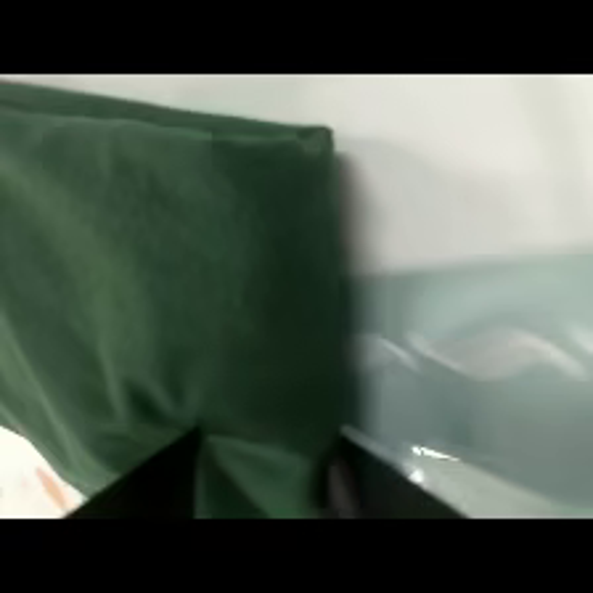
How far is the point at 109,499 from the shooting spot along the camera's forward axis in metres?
0.14

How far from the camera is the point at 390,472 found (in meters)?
0.16

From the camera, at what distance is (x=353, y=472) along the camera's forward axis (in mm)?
163

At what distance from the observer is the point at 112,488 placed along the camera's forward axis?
5.74 inches

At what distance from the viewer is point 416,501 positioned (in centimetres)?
13.9

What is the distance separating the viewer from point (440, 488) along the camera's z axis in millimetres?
163

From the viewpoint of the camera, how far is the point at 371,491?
0.15 metres
